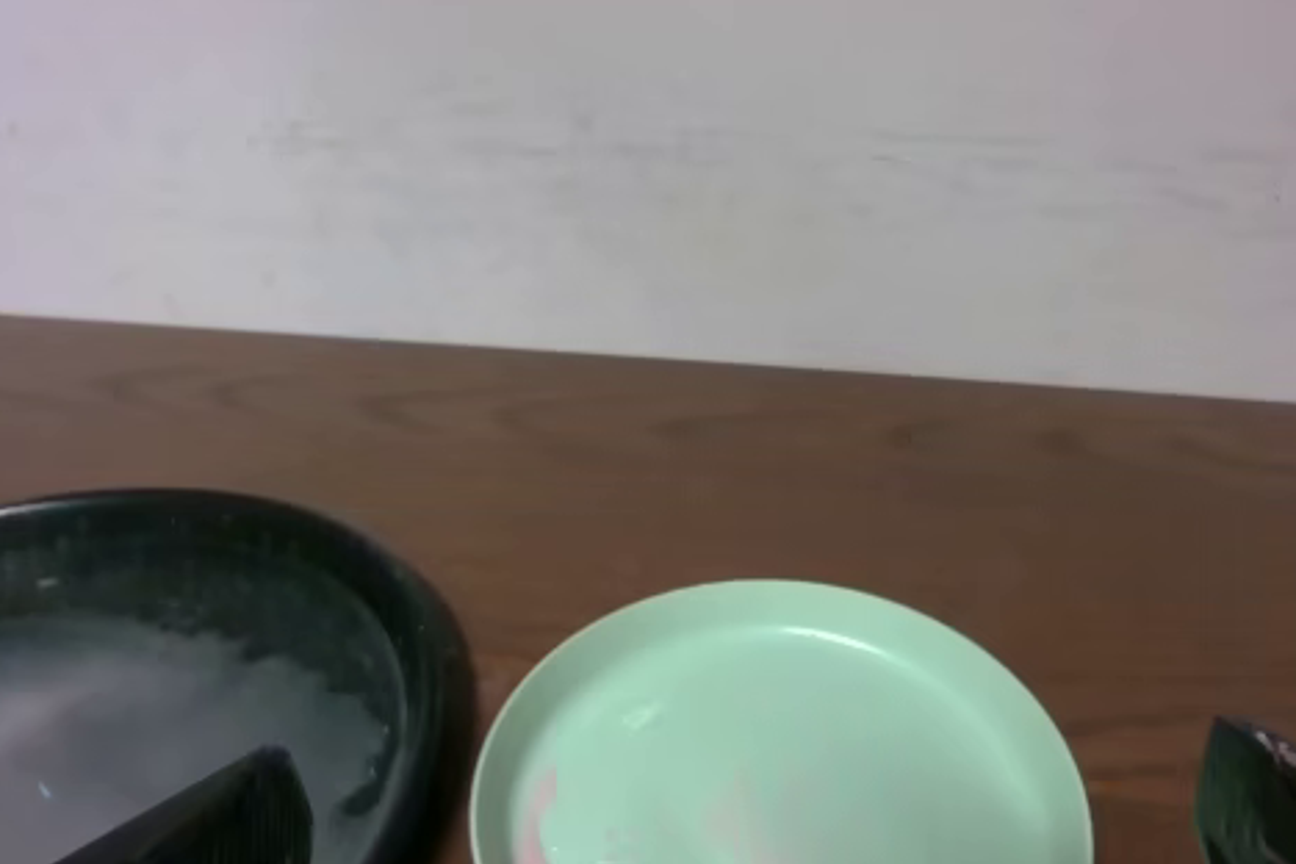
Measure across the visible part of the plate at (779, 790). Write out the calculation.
True span ~ 19.3 cm
Edges: (474, 780), (1081, 780)
Span in pixels = 1081 - 474 = 607 px
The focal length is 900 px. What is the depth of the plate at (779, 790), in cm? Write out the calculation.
Distance from the camera = focal length * true span / span in pixels = 900 * 19.3 / 607 = 28.6 cm
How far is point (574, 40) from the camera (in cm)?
55.2
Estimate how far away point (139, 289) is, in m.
0.680
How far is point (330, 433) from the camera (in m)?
0.539
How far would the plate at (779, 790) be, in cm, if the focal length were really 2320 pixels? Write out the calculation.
Distance from the camera = focal length * true span / span in pixels = 2320 * 19.3 / 607 = 73.8 cm
